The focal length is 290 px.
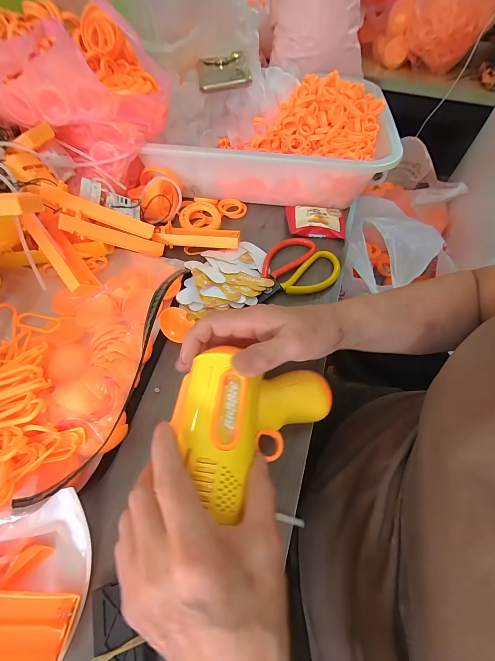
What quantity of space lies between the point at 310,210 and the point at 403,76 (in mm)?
697

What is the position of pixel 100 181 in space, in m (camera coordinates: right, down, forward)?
(-0.176, -0.178, 0.345)

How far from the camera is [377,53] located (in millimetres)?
798

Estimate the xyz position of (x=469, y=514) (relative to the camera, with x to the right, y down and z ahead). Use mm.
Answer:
(113, 94, 147)

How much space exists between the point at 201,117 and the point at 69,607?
60.8 cm

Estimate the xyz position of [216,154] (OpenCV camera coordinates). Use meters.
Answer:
(-0.038, -0.215, 0.353)

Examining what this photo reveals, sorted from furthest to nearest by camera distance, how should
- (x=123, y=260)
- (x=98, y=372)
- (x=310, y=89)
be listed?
1. (x=310, y=89)
2. (x=123, y=260)
3. (x=98, y=372)

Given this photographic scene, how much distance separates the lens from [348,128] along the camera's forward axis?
434mm

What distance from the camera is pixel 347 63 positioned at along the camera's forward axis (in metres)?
0.658

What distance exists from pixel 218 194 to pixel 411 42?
750 mm

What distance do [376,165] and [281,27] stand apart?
21.43 inches

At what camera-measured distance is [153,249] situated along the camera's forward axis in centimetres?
35.5

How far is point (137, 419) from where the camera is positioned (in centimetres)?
27.2

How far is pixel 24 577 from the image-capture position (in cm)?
19.8

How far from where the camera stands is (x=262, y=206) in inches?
17.42

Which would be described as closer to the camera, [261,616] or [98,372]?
[261,616]

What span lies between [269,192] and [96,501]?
0.413 meters

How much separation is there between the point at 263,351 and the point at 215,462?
0.078 m

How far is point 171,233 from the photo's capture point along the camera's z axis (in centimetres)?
37.3

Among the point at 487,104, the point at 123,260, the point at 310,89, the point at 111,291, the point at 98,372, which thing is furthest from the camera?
the point at 487,104

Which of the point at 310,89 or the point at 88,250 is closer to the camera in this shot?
the point at 88,250

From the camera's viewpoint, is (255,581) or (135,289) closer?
(255,581)

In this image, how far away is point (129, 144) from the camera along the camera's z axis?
0.349 meters
